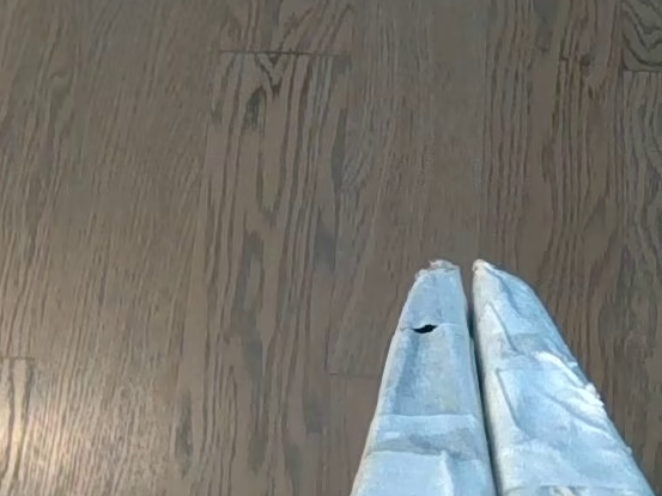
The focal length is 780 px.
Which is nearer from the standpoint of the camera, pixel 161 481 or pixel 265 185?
pixel 161 481

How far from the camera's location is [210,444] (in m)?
0.686

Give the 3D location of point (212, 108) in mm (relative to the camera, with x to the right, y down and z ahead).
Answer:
(-114, -134, 788)

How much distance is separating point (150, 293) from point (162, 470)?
0.534 ft

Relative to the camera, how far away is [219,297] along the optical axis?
28.62 inches

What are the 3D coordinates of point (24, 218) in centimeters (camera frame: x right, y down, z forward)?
(-28.9, -2.6, 76.9)

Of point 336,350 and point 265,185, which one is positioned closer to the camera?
point 336,350

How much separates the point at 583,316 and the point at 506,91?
23.3 cm

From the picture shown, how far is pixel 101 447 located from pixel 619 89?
591 mm

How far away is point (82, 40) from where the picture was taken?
824 millimetres

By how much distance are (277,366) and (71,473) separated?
20.4cm

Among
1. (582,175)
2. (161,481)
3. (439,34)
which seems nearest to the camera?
(161,481)

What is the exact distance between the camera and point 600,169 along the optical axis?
0.729 meters

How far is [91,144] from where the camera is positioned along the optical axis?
0.787 m

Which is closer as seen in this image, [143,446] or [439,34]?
[143,446]

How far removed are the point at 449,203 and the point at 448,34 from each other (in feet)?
0.587

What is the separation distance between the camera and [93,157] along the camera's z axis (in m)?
0.782

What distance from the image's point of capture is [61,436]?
70.0 cm

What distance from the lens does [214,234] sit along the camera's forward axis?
746mm

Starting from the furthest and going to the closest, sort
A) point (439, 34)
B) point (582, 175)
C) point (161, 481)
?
point (439, 34), point (582, 175), point (161, 481)

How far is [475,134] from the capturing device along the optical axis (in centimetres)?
75.3

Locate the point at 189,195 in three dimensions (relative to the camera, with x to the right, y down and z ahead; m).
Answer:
(-0.133, -0.047, 0.761)

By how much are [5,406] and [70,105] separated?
0.298 metres
